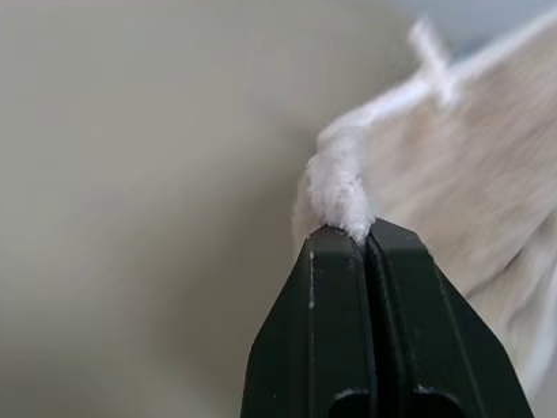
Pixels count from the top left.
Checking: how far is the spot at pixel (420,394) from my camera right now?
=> It's 2.3 in away.
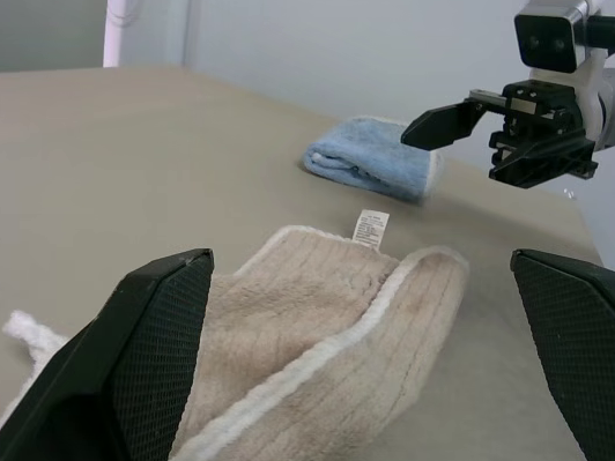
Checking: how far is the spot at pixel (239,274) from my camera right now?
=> It's 12.2 in away.
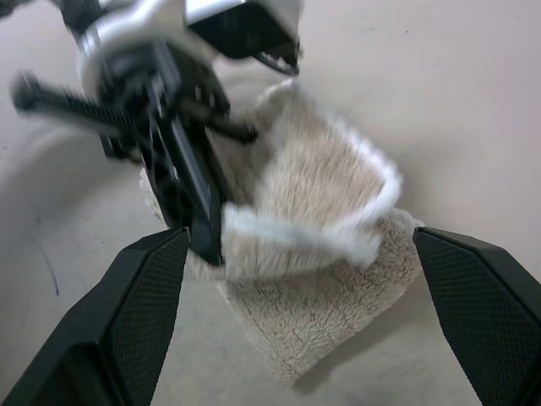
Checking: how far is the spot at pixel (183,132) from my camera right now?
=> It's 5.8 in away.
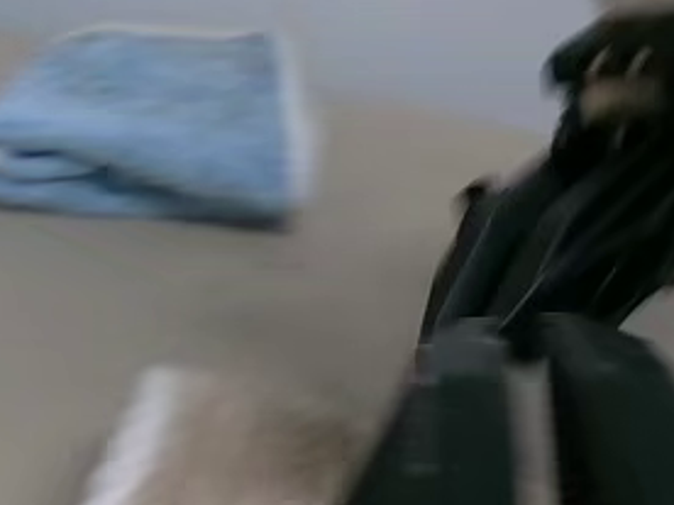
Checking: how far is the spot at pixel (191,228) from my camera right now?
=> It's 16.3 in away.
